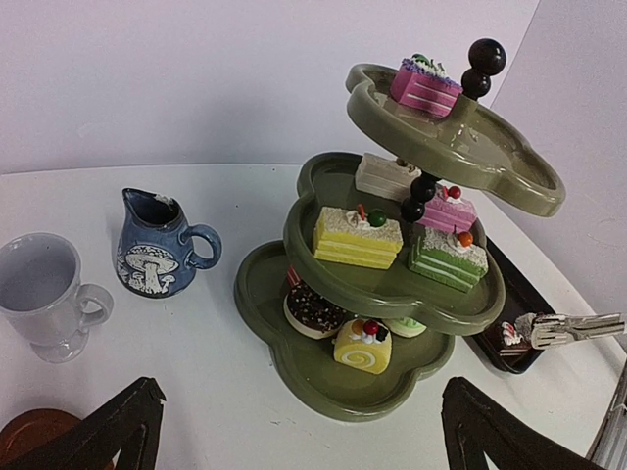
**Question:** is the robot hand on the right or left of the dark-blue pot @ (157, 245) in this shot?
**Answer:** Right.

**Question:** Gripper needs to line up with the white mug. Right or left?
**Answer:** Left.

